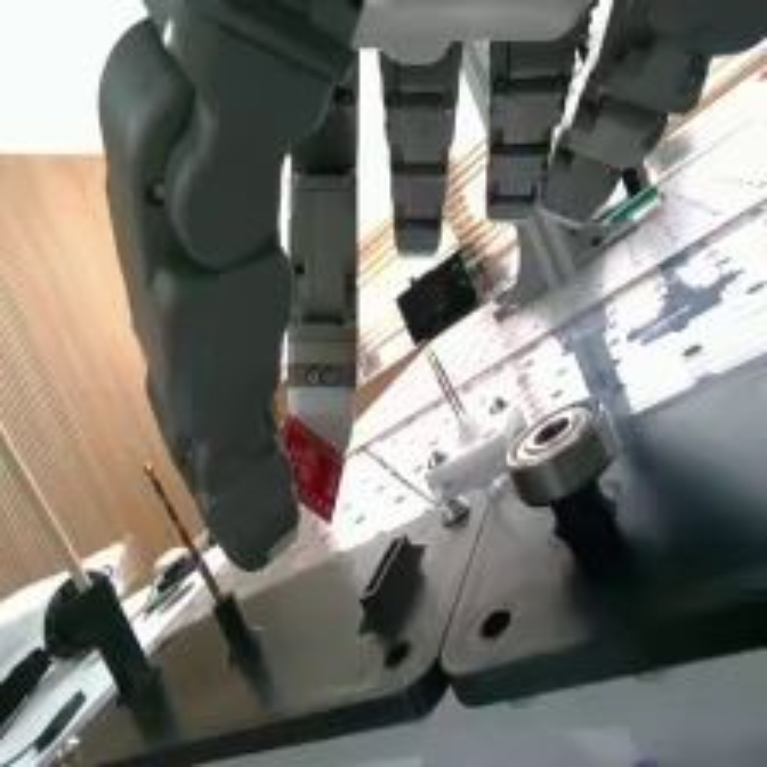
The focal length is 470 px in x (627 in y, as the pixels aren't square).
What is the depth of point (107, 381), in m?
2.760
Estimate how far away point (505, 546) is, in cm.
11.9
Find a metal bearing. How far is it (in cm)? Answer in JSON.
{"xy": [566, 450], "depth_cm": 9.8}
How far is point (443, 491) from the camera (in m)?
0.197
